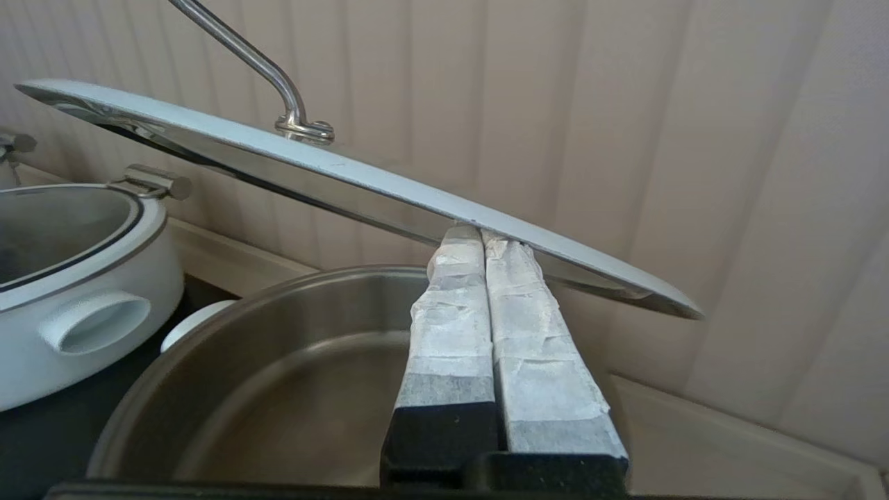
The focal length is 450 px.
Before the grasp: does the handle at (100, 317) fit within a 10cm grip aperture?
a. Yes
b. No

a

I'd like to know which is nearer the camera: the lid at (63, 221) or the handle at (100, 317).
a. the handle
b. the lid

a

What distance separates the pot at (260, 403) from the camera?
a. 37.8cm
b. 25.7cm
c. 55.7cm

a

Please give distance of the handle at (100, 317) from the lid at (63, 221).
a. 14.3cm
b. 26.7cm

b

